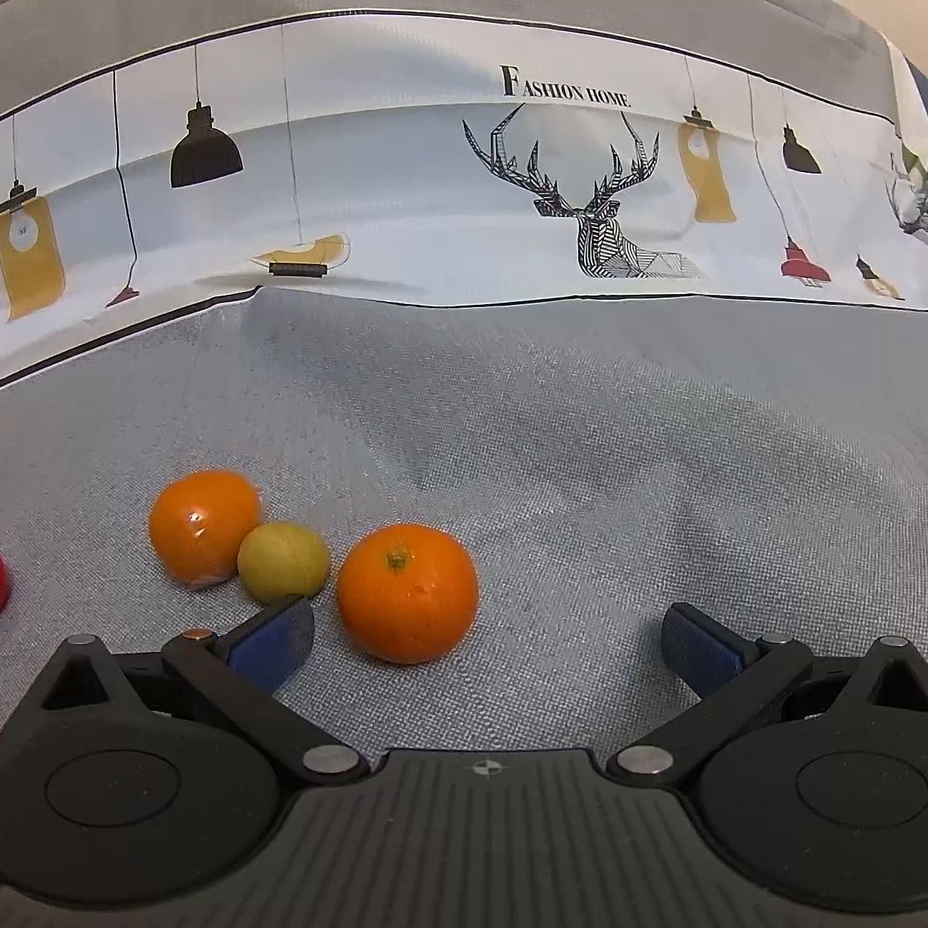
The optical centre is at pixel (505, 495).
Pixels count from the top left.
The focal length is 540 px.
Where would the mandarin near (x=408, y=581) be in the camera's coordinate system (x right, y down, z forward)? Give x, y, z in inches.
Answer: (-0.7, 0.9, 4.8)
